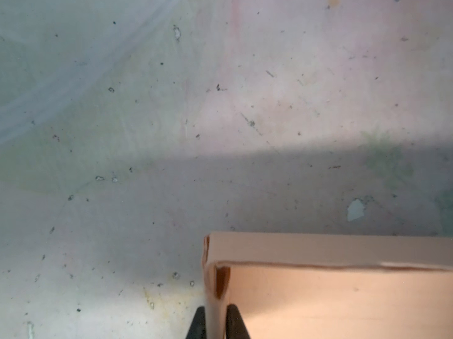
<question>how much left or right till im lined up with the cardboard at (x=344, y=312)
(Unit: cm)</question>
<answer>6.8 cm right.</answer>
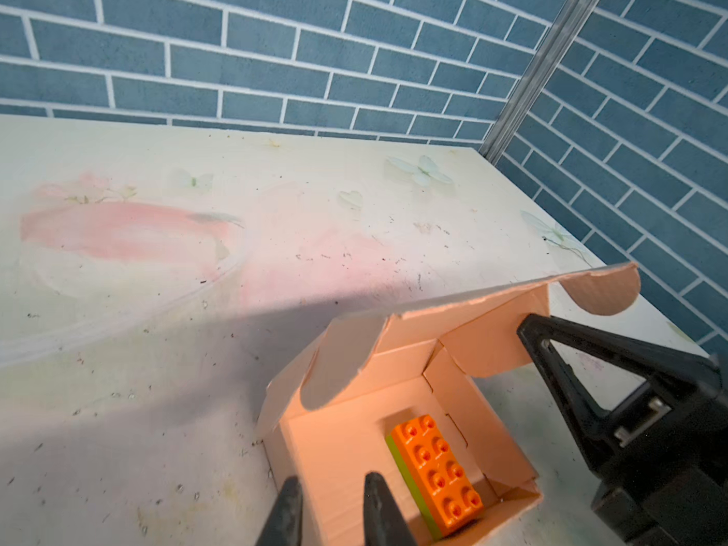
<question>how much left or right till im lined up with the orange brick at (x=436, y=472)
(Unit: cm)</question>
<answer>7.3 cm right.</answer>
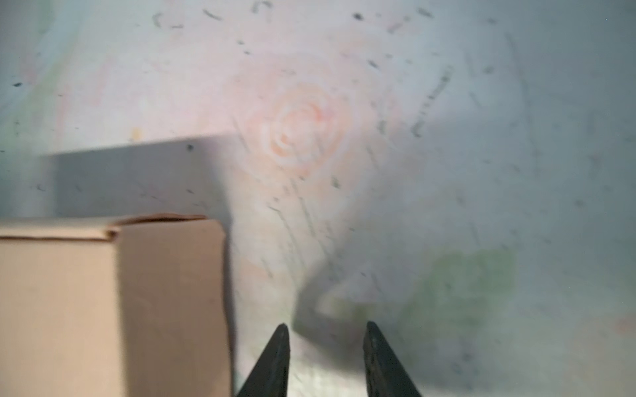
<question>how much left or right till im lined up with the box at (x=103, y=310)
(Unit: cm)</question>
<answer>6.4 cm left.</answer>
